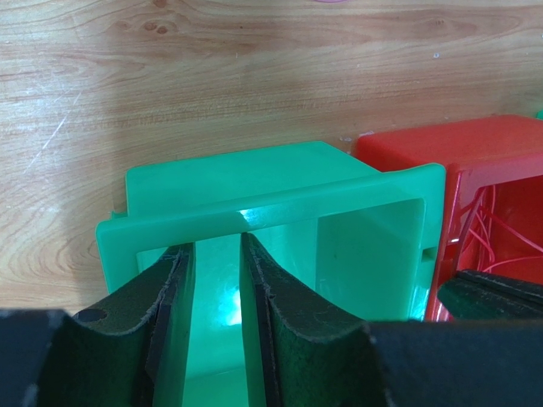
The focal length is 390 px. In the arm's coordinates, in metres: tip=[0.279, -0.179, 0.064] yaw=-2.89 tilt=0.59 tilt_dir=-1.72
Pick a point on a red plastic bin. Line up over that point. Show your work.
Red plastic bin: pixel (519, 161)
Where the gripper would land: (191, 195)
Error right in the image: about 0.111 m
Error up in the image: about 0.031 m
Image right, in the arm's axes = (cos(yaw), sin(yaw)) = (cos(-2.89), sin(-2.89)) = (-0.969, -0.249)
Image up, in the arm's axes = (-sin(yaw), cos(yaw)) = (0.249, -0.969)
Move = error right * image right + error up * image up = 0.111 * (-0.969, -0.249) + 0.031 * (0.249, -0.969) = (-0.100, -0.058) m
Target = tip + move = (0.279, -0.179) + (-0.100, -0.058) = (0.179, -0.237) m
Length of the move = sqrt((-0.100)^2 + (-0.058)^2) = 0.116 m
Lined up before moving (within 0.02 m)? 0.116 >= 0.02, so no
